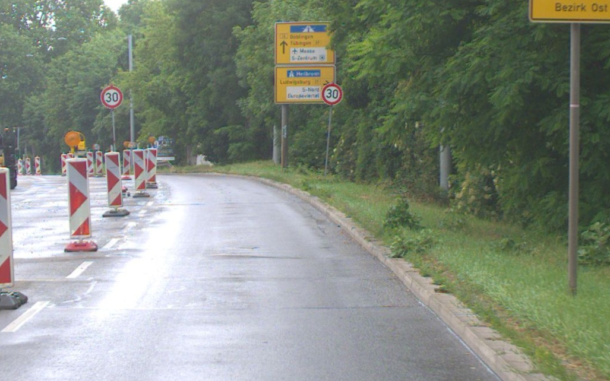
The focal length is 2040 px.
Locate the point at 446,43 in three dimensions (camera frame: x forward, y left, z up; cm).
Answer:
(3147, -218, 226)

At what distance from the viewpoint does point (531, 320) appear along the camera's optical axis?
51.5 feet

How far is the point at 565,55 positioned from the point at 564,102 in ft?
2.53

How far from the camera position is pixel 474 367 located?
13497 millimetres

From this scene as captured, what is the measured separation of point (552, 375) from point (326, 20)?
209 ft

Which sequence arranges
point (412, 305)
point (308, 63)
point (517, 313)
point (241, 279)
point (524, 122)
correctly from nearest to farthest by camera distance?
point (517, 313), point (412, 305), point (241, 279), point (524, 122), point (308, 63)

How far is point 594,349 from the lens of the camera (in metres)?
13.0

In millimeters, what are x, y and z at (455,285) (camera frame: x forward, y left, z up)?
(19094, -1413, -882)

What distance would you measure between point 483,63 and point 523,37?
892 millimetres

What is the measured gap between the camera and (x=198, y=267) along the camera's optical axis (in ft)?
76.1

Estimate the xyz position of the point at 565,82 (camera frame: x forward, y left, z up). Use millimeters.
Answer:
(28410, -3621, 1498)

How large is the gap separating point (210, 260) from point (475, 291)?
7.10m

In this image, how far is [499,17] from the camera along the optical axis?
3257 cm

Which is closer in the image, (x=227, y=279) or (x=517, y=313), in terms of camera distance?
(x=517, y=313)

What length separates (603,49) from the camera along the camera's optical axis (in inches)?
1158

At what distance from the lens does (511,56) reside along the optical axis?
2903cm

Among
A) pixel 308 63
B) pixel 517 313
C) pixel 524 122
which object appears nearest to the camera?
pixel 517 313

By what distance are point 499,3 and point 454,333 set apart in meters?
14.1

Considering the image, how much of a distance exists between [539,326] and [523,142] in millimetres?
16295

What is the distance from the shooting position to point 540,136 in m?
31.8

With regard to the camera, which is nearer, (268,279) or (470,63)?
(268,279)

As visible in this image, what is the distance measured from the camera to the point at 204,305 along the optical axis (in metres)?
18.2

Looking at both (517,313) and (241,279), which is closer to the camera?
(517,313)
